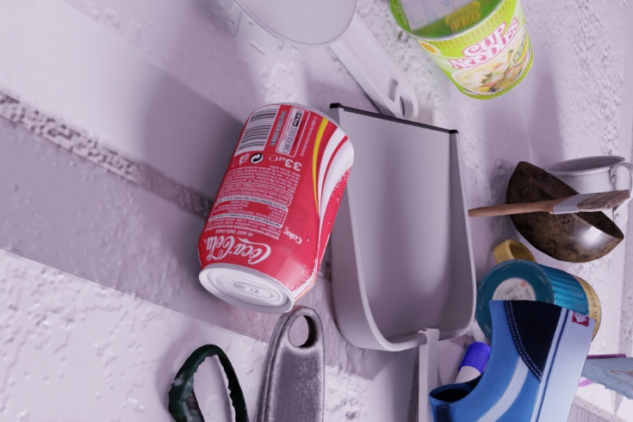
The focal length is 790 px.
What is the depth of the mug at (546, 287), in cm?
72.5
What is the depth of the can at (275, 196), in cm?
43.2
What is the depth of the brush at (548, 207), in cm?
64.3
